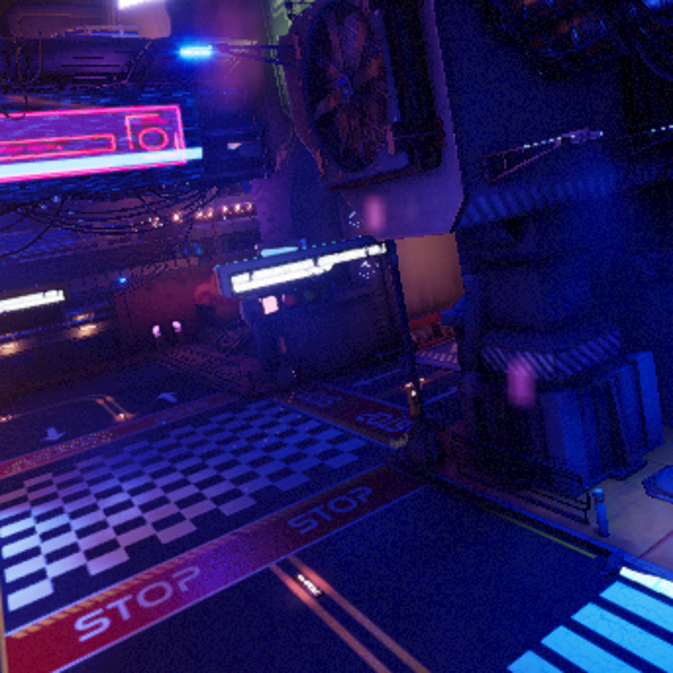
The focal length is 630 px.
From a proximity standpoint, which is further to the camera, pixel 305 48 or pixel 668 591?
pixel 305 48

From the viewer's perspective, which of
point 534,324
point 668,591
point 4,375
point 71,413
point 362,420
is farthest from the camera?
point 4,375

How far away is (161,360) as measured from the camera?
47917 millimetres

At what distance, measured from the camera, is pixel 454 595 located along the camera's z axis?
1338cm

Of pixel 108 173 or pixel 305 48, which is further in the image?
pixel 108 173

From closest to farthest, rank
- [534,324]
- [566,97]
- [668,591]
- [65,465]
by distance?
[668,591], [566,97], [534,324], [65,465]

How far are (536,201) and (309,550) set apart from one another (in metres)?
10.5

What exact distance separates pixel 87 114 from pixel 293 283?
1609 centimetres

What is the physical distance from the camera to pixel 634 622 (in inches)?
440

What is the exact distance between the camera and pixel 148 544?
63.6 ft

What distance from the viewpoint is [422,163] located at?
1300 cm

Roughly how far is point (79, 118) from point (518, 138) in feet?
68.9

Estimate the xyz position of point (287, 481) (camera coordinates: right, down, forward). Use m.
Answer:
(-1.41, 4.63, 21.38)

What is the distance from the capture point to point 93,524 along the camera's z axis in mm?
21723

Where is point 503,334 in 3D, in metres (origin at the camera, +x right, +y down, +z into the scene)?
(4.76, -0.08, 17.22)

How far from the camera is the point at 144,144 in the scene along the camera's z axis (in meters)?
29.3

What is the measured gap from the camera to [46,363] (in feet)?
166

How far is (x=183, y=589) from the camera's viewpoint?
16.5 m

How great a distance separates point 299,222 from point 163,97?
852cm

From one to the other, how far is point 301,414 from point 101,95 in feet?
52.4

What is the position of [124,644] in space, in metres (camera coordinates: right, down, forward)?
(-4.33, 6.48, 14.90)

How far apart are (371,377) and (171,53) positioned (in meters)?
17.0

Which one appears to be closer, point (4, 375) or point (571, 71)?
point (571, 71)
